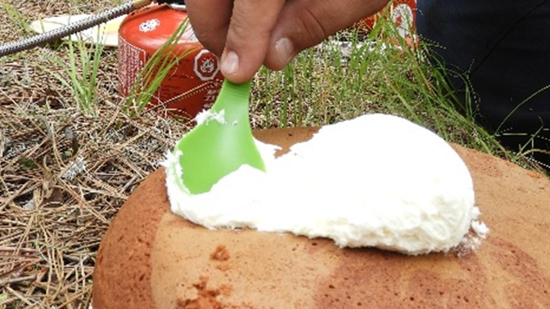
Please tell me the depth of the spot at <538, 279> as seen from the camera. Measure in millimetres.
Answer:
Approximately 440 millimetres.
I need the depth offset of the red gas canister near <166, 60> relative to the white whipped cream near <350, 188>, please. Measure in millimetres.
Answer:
The gap is 208 millimetres.
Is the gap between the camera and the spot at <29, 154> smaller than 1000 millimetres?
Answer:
yes
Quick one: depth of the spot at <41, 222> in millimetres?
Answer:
It's roughly 526 millimetres from the lens.
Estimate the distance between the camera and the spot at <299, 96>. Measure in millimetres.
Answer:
The camera is 700 millimetres from the spot at <299, 96>.
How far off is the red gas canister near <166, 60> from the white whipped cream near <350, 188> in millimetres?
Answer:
That's roughly 249 millimetres.
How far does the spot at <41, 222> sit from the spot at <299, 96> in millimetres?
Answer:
Around 236 millimetres, point to point.
